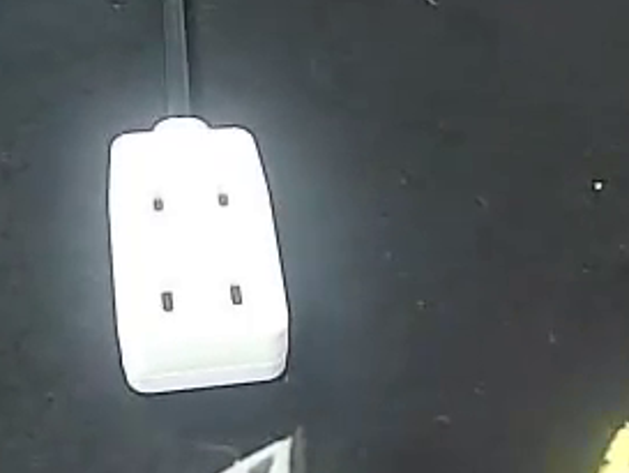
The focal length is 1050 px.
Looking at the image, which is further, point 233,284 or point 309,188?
point 309,188

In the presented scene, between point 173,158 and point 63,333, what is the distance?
40 millimetres

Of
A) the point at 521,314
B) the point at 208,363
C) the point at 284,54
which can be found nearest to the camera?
the point at 208,363

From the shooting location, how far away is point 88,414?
199 mm

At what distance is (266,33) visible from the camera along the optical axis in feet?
0.87

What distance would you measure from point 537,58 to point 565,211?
4.8cm

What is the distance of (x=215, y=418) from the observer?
7.91 inches

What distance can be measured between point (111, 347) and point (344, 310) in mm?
48

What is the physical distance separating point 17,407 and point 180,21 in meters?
0.10

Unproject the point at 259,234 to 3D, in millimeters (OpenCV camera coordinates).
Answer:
(-10, 0, 199)

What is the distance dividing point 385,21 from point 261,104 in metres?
0.04

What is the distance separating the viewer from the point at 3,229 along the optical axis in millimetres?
220

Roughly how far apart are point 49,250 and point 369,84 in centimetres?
8.8

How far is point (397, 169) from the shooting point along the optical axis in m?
0.25

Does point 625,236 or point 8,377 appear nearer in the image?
point 8,377

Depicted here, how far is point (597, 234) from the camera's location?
0.24 meters

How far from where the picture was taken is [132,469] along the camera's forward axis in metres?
0.19

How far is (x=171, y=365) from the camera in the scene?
0.617 feet

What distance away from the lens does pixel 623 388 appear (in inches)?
8.63

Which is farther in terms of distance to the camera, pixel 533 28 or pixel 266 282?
pixel 533 28

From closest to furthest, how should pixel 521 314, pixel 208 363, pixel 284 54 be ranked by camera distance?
pixel 208 363
pixel 521 314
pixel 284 54

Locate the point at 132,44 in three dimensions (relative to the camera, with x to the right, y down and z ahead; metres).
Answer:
(-0.042, -0.044, 0.254)

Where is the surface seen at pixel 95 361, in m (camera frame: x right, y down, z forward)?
(-0.042, 0.024, 0.205)
